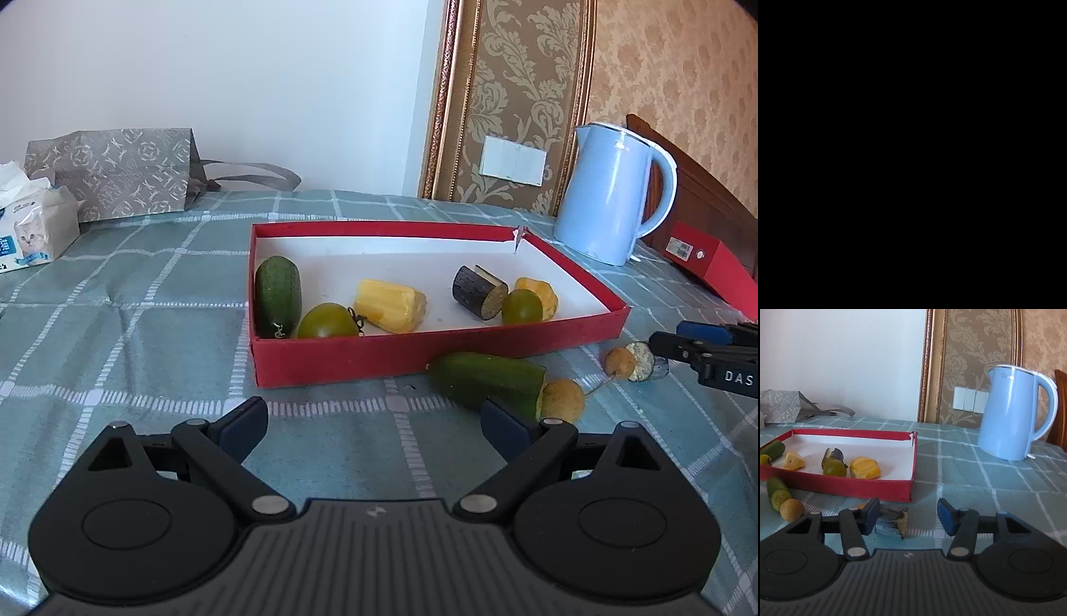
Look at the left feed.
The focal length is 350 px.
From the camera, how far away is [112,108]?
1.702ft

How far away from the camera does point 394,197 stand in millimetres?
610

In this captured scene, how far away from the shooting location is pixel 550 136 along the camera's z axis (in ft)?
2.267

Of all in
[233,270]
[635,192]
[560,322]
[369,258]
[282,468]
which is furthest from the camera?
[635,192]

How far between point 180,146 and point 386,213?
0.314 metres

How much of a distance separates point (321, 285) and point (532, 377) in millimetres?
183

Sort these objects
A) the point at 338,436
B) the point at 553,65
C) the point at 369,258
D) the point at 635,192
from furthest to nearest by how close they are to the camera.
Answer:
the point at 553,65, the point at 635,192, the point at 369,258, the point at 338,436

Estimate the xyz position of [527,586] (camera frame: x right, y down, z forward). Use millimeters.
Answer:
(23, 41, 38)

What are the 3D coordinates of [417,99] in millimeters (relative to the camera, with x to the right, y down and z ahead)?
(92, -470, 670)

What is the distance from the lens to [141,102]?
1.764ft

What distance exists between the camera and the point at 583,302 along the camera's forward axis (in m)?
0.320

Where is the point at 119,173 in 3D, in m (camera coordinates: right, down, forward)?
(-0.350, -0.195, 0.363)

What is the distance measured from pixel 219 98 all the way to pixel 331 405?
0.713m

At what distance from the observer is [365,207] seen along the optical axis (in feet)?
1.750

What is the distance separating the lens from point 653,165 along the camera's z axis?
0.738 m

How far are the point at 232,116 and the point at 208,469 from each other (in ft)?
2.493

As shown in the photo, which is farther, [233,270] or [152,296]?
[233,270]

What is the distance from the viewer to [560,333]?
0.237 meters

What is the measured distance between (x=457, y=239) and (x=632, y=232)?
1.199ft

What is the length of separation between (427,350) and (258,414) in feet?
0.363

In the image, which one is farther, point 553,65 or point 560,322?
point 553,65

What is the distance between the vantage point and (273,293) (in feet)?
0.708

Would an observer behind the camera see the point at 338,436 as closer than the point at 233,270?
Yes
